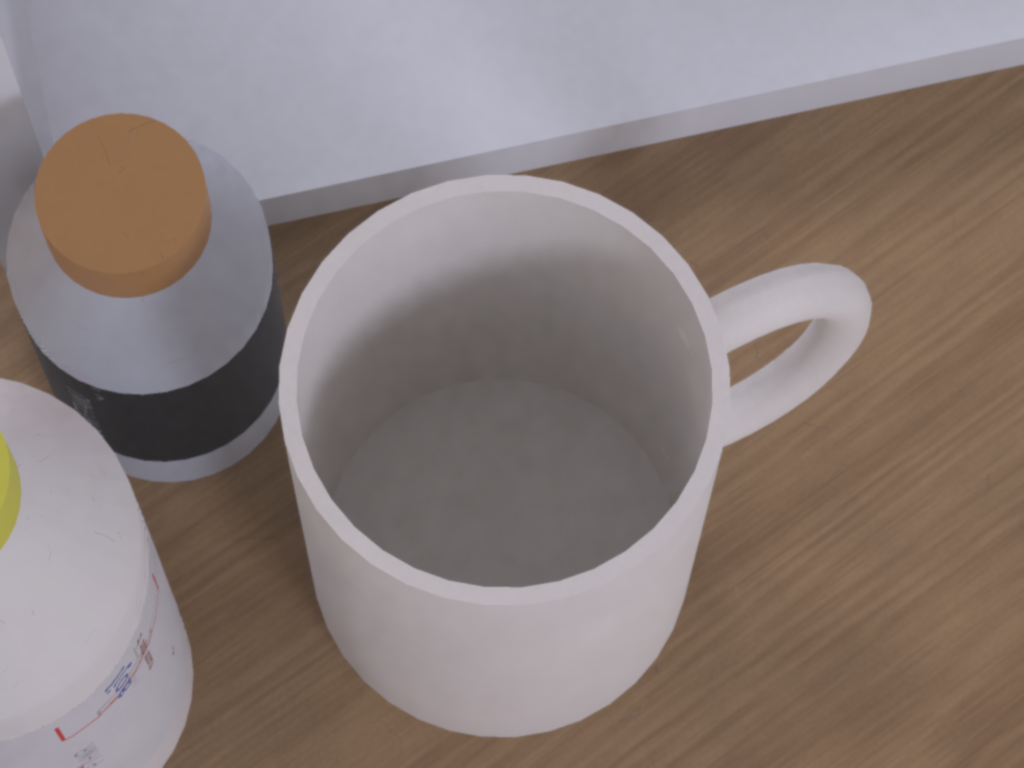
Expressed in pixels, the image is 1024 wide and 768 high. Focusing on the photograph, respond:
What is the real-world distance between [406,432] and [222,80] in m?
0.082

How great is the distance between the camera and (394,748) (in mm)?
626

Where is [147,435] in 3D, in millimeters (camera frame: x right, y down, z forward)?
(-70, 10, 611)

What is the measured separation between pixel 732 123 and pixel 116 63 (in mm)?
129

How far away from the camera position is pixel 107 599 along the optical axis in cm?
52.4

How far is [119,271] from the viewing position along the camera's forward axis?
0.550 m

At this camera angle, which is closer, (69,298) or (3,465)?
(3,465)

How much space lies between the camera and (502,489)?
63.8 cm

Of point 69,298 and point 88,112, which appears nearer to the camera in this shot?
point 69,298

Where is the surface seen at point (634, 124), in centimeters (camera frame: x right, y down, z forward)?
(2.5, -5.3, 65.3)

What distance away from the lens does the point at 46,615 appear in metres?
0.515

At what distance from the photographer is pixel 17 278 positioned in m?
0.579

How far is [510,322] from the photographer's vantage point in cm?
61.1

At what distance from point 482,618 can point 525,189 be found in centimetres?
7.4

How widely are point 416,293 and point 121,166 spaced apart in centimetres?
6.2

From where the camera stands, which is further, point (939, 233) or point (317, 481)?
point (939, 233)

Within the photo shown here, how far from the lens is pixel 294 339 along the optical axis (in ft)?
1.759

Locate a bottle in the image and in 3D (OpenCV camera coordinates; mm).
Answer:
[151, 295], at (-64, -16, 564)
